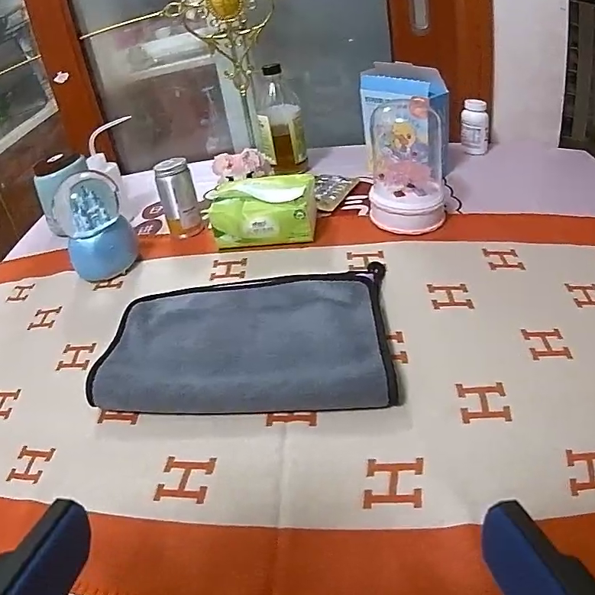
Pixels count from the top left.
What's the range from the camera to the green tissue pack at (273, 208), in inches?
Approx. 23 in.

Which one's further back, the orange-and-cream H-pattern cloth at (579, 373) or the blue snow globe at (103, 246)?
The blue snow globe.

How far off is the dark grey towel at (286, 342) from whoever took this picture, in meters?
Approx. 0.47 m.

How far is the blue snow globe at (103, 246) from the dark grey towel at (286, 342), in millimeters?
Approx. 310 mm.

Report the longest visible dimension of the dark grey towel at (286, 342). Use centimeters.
Approx. 30 cm.

